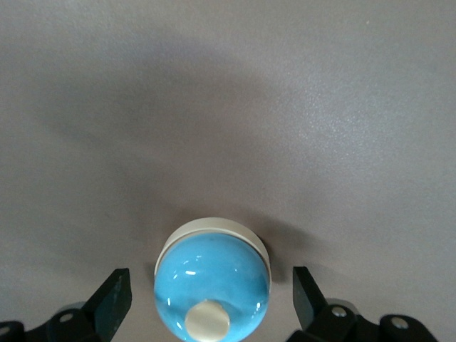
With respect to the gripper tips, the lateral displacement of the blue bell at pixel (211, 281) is 0.3 cm right.
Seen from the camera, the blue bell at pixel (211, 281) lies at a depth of 11.9 cm.
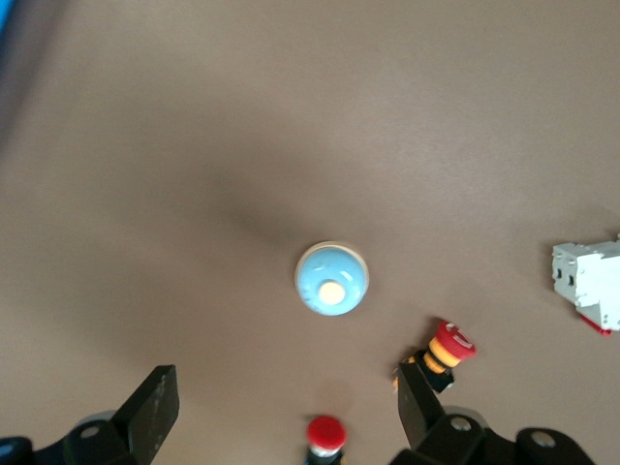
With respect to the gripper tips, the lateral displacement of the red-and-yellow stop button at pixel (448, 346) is 12.7 cm right.
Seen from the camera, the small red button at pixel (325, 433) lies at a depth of 35.7 cm.
